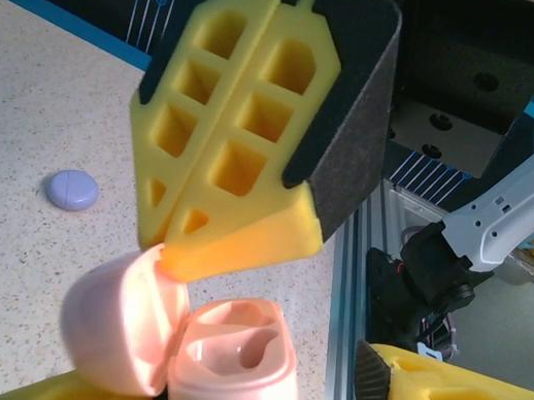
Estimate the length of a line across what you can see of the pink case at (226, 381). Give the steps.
Actual size ≈ 2.1 cm
Edges: (168, 381), (296, 381)
Size in the image = 296 - 168 = 128 px
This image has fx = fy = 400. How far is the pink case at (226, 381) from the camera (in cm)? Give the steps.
Depth = focal length × actual size / size in the image = 400 × 2.1 / 128 = 6.6 cm
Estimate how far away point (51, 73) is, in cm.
54.3
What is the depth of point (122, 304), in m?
0.064
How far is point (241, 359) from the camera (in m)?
0.075
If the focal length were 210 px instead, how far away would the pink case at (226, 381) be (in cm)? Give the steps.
Depth = focal length × actual size / size in the image = 210 × 2.1 / 128 = 3.4 cm
